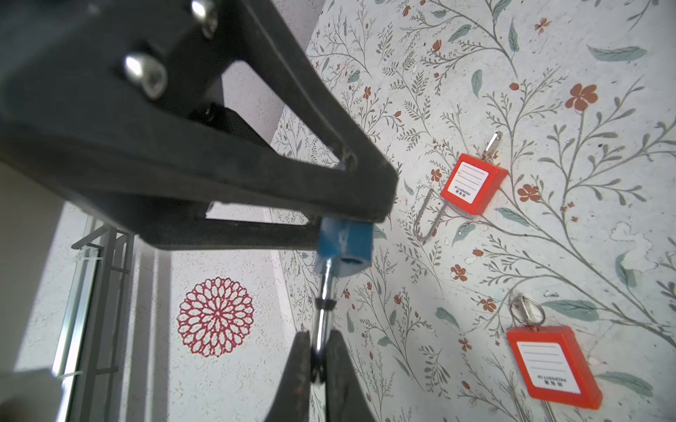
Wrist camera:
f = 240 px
Determine whether the surface at (193, 287) is positioned farther from the camera than the red padlock located at (474, 183).
Options: Yes | No
Answer: Yes
How far into the scene is the surface at (147, 309), counting from the camera?
Options: 6 inches | 11 inches | 20 inches | 38 inches
Answer: 20 inches
Checking: how far is the surface at (68, 356) from my camera right now?
Options: 16 inches | 8 inches | 4 inches
Answer: 16 inches
Would you say the surface at (192, 140) is behind the surface at (190, 303), depth-wise, from the camera's view?
Options: No | Yes
Answer: No
How far is the surface at (98, 155) from the red padlock located at (474, 183)?
Options: 5 inches | 10 inches | 7 inches
Answer: 10 inches
